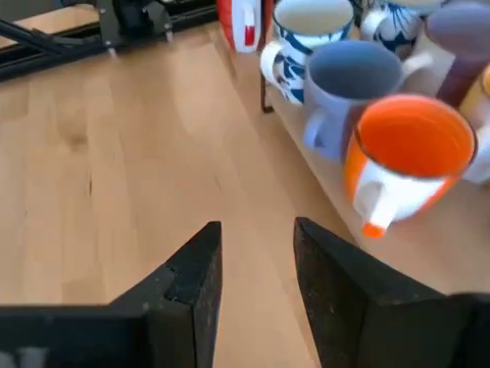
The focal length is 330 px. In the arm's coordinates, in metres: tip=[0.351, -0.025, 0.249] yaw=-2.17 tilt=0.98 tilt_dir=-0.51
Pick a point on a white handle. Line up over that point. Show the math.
White handle: pixel (275, 46)
Going straight down, the gripper lands at: (268, 356)
Offset right in the picture ≈ 0.029 m
Offset up in the picture ≈ 0.267 m
Picture right, in the arm's axes = (cos(yaw), sin(yaw)) = (cos(-2.17), sin(-2.17)) = (-0.564, -0.826)
Picture up, in the arm's axes = (-sin(yaw), cos(yaw)) = (0.826, -0.564)
Move = offset right × picture right + offset up × picture up = 0.029 × (-0.564, -0.826) + 0.267 × (0.826, -0.564) = (0.204, -0.175) m
Target = tip + move = (0.351, -0.025) + (0.204, -0.175) = (0.555, -0.200) m
Distance to move = √(0.204² + (-0.175)²) = 0.269 m
Lined up to begin with (within 0.02 m)? 0.269 ≥ 0.02, so no
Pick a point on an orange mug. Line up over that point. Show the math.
Orange mug: pixel (412, 144)
Going straight down, the gripper lands at: (268, 356)
Offset right in the picture ≈ 0.138 m
Offset up in the picture ≈ 0.147 m
Picture right, in the arm's axes = (cos(yaw), sin(yaw)) = (cos(-2.17), sin(-2.17)) = (-0.564, -0.826)
Picture up, in the arm's axes = (-sin(yaw), cos(yaw)) = (0.826, -0.564)
Move = offset right × picture right + offset up × picture up = 0.138 × (-0.564, -0.826) + 0.147 × (0.826, -0.564) = (0.044, -0.197) m
Target = tip + move = (0.351, -0.025) + (0.044, -0.197) = (0.395, -0.222) m
Distance to move = √(0.044² + (-0.197)²) = 0.202 m
Lined up to begin with (within 0.02 m)? 0.202 ≥ 0.02, so no
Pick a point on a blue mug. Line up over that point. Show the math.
Blue mug: pixel (312, 21)
Going straight down, the gripper lands at: (268, 356)
Offset right in the picture ≈ 0.070 m
Offset up in the picture ≈ 0.288 m
Picture right, in the arm's axes = (cos(yaw), sin(yaw)) = (cos(-2.17), sin(-2.17)) = (-0.564, -0.826)
Picture up, in the arm's axes = (-sin(yaw), cos(yaw)) = (0.826, -0.564)
Move = offset right × picture right + offset up × picture up = 0.070 × (-0.564, -0.826) + 0.288 × (0.826, -0.564) = (0.198, -0.220) m
Target = tip + move = (0.351, -0.025) + (0.198, -0.220) = (0.549, -0.245) m
Distance to move = √(0.198² + (-0.220)²) = 0.296 m
Lined up to begin with (within 0.02 m)? 0.296 ≥ 0.02, so no
